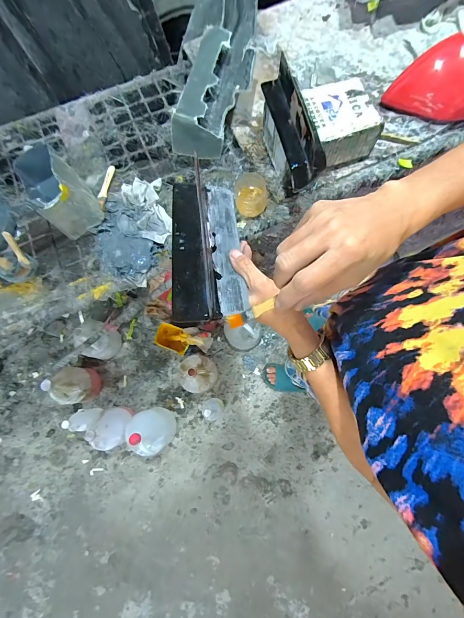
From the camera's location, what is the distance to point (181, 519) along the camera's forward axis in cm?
120.0

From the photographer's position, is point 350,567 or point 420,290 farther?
point 350,567

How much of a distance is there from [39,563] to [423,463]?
1.650m

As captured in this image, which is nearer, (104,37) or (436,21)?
(436,21)

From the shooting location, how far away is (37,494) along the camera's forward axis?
1.264 m

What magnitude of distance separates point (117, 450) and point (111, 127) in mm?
1237

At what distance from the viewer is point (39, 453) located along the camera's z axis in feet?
4.288

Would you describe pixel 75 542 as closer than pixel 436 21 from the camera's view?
No

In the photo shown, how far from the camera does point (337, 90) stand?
0.700 metres

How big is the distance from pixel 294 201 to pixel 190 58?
582 mm

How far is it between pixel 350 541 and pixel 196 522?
2.082ft

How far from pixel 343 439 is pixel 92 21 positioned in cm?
171.8

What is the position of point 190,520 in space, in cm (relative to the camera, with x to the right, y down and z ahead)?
(-17.2, 86.9, 119.3)

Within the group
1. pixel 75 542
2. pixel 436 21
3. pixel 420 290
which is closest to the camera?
pixel 420 290

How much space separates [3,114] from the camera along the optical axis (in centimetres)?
128.9

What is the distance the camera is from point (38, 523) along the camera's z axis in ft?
4.045

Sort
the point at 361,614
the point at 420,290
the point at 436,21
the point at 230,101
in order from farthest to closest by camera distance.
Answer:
the point at 361,614, the point at 436,21, the point at 230,101, the point at 420,290

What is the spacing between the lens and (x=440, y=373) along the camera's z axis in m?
0.219

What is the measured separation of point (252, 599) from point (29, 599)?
89.8 cm

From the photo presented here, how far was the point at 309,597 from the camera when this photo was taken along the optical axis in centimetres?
110.6

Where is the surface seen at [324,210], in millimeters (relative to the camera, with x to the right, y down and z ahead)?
(79, -85, 254)

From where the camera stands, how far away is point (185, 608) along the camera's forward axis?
1129mm

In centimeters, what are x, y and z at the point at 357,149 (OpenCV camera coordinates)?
(30.9, -39.4, 73.3)
